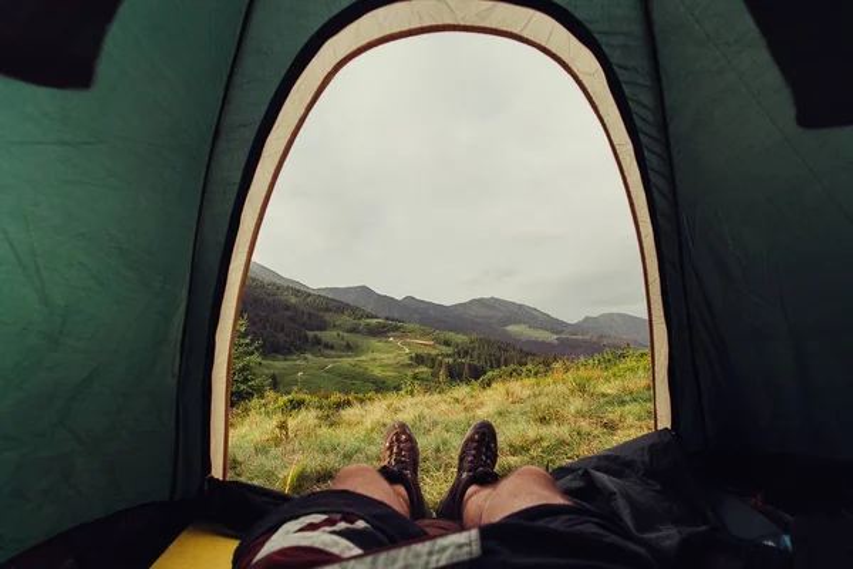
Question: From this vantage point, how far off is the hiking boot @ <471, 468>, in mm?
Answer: Estimated at 1466 millimeters.

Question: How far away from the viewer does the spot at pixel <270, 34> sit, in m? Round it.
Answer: I'd say 1.40 meters.

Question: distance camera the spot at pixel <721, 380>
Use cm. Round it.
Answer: That's 142 centimeters.

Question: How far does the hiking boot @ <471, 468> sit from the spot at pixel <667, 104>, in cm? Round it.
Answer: Looks like 102 centimeters.

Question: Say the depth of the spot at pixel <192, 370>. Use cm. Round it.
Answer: Estimated at 140 centimeters.

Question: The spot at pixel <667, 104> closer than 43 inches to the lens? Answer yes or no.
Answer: No.

